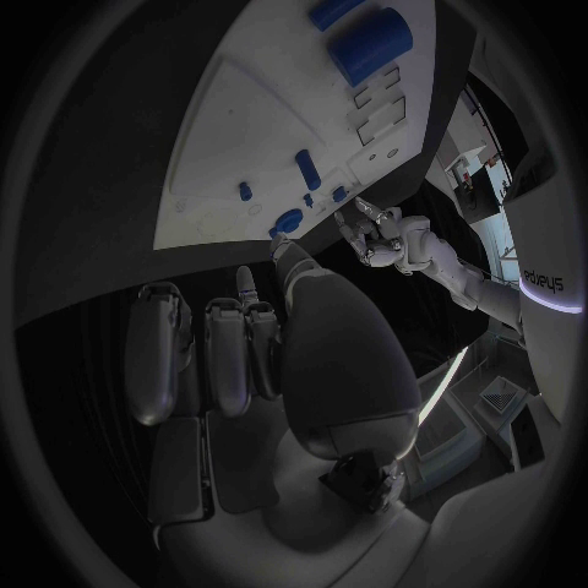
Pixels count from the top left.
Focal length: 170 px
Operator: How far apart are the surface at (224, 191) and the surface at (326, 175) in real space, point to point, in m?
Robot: 0.169m.
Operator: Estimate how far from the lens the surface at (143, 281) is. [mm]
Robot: 234mm.
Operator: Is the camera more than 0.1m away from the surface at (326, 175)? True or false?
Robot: True.
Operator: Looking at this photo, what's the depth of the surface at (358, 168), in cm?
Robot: 24.5cm.
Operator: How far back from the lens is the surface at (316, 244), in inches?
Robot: 26.3in.
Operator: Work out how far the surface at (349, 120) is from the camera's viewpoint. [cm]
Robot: 13.9cm.
